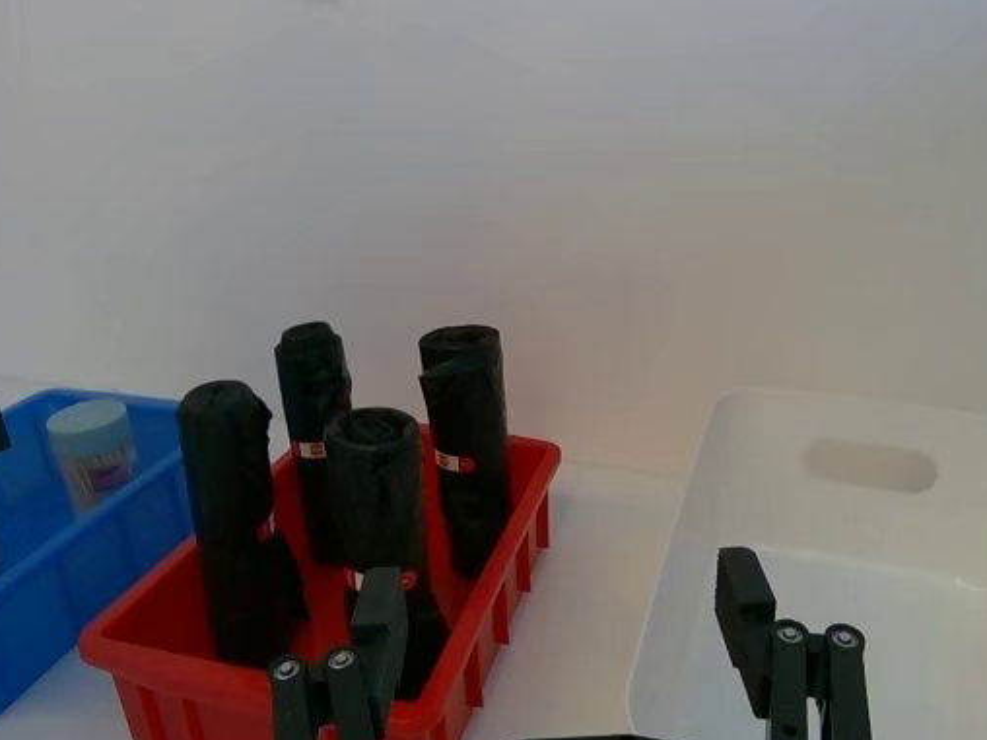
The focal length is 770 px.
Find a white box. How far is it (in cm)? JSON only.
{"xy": [941, 531], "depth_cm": 46.1}
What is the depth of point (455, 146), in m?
0.554
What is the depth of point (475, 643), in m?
0.379
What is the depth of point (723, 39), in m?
0.476
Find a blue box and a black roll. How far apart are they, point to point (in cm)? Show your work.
Blue box: pixel (65, 564), depth: about 42.3 cm
Black roll: pixel (461, 356), depth: about 42.8 cm
Offset in the image plane: about 25.0 cm
Depth offset = 42.8 - 42.3 = 0.5 cm
Distance = sqrt(offset in the image plane^2 + depth offset^2) = sqrt(25.0^2 + 0.5^2) = 25.0 cm
